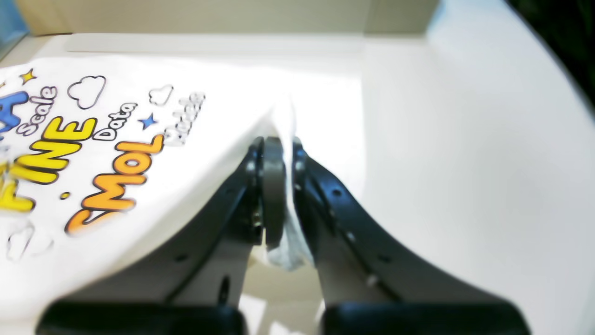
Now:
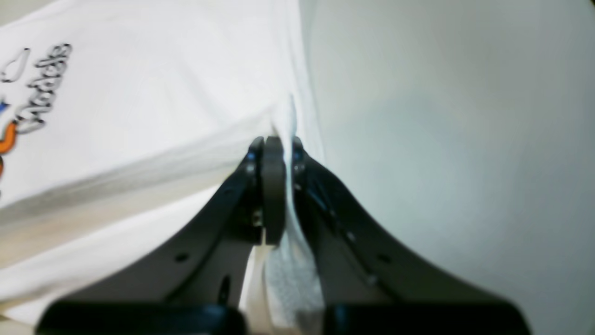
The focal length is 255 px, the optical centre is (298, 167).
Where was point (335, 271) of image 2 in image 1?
on the gripper
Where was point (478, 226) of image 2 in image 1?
out of view
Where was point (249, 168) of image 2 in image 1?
on the gripper
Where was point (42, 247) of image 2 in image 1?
out of view
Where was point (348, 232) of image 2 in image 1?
on the gripper
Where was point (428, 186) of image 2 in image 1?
out of view
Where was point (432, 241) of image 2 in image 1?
out of view
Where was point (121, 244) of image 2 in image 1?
out of view
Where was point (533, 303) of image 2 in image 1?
out of view
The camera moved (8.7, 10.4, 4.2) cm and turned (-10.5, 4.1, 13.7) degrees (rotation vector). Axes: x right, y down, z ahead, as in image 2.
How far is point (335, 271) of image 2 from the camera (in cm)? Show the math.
Same point in image 1: it moves with the camera, so can't triangulate
Depth ≈ 7.3 cm
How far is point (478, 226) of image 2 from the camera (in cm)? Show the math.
Same point in image 1: out of view, so can't triangulate
Depth ≈ 15.8 cm
